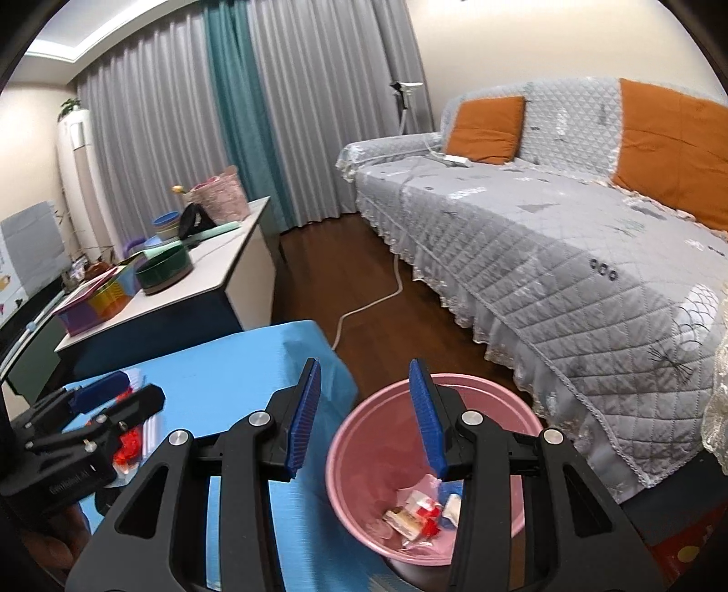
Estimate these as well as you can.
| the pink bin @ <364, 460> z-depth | 33.5cm |
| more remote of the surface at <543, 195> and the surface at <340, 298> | the surface at <340, 298> |
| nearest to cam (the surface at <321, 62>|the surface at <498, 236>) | the surface at <498, 236> |
